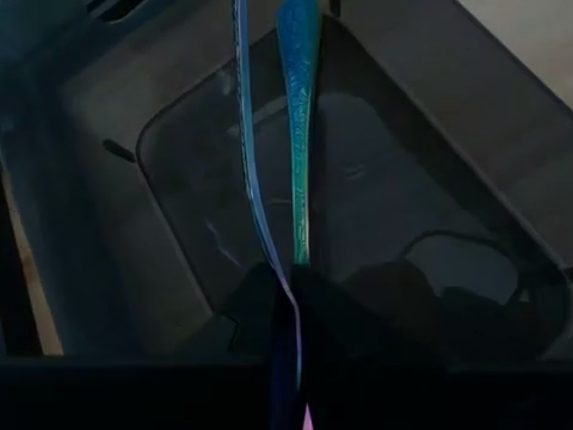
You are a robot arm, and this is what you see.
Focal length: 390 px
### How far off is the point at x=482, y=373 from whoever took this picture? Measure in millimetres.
It's about 37 millimetres away.

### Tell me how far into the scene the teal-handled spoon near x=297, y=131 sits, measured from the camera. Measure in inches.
That's 6.6 inches.

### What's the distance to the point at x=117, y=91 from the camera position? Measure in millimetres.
I'd say 210 millimetres.

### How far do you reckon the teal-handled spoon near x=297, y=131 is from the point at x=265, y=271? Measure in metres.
Around 0.085 metres, point to point.

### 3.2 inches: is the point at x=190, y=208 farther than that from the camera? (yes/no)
Yes

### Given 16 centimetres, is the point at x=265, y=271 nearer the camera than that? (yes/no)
Yes

